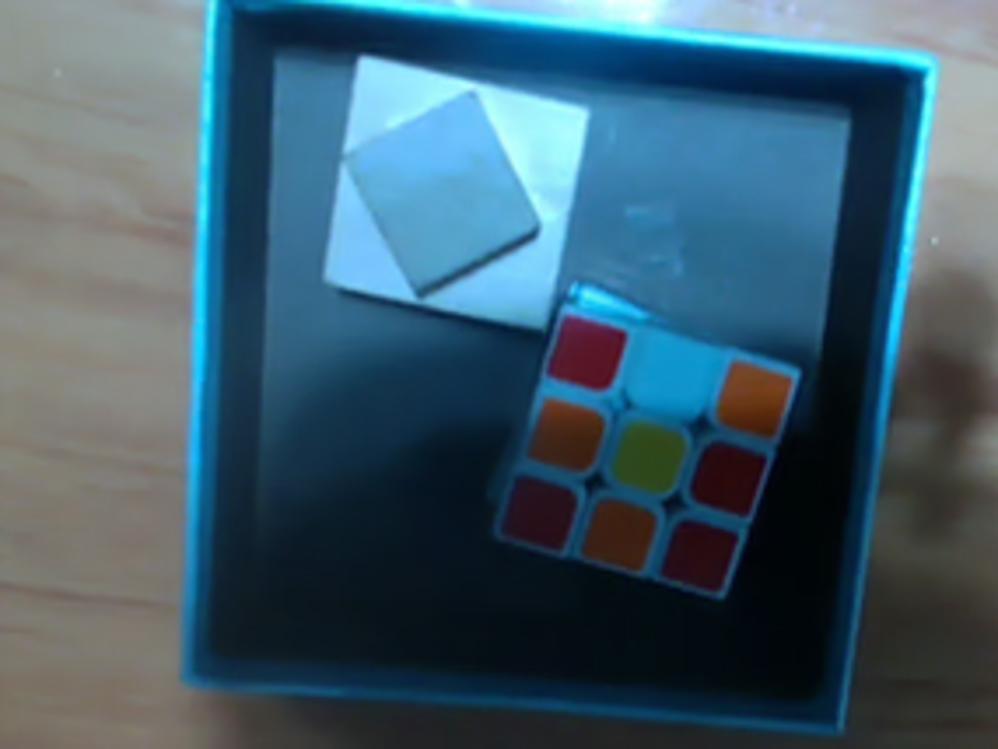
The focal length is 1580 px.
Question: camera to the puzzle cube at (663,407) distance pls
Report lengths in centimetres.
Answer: 34.4 cm

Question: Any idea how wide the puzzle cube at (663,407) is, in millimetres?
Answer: 54 mm

